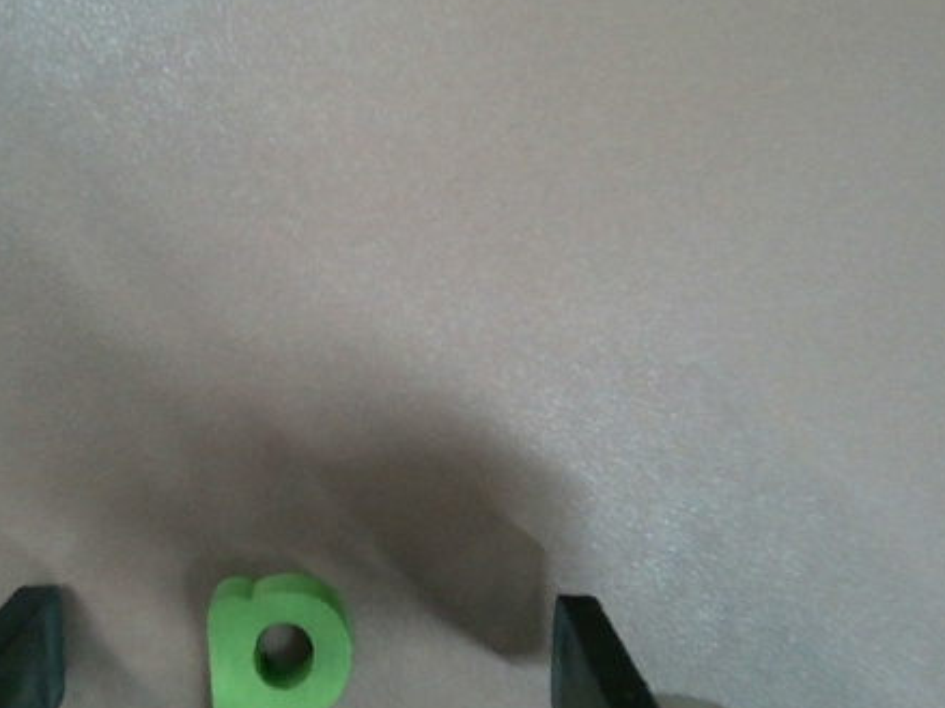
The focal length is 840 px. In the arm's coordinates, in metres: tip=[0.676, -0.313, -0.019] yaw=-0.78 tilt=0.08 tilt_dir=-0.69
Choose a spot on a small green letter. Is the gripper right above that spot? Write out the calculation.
Small green letter: at (257, 691)
Going straight down, the gripper lands at: (309, 634)
Gap right in the image ~ -0.010 m
Gap up in the image ~ -0.001 m
Image right, in the arm's axes = (cos(yaw), sin(yaw)) = (cos(-0.78), sin(-0.78)) = (0.711, -0.703)
Image up, in the arm's axes = (-sin(yaw), cos(yaw)) = (0.703, 0.711)
Move = gap right * image right + gap up * image up = -0.010 * (0.711, -0.703) + (-0.001) * (0.703, 0.711) = (-0.008, 0.006) m
Target = tip + move = (0.676, -0.313) + (-0.008, 0.006) = (0.668, -0.307) m
Length of the move = sqrt((-0.008)**2 + 0.006**2) = 0.010 m
Lined up (within 0.02 m)? 0.010 < 0.02, so yes
